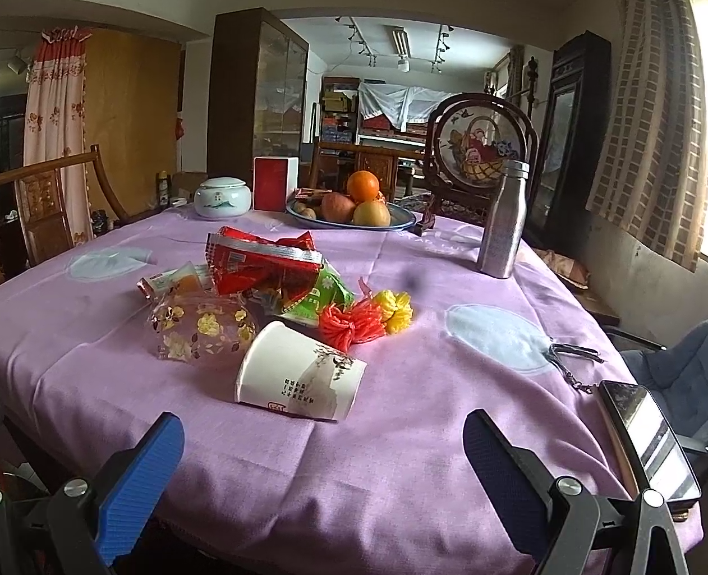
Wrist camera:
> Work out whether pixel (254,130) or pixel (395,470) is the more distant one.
pixel (254,130)
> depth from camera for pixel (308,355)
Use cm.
25.2
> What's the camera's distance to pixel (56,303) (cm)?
33.3
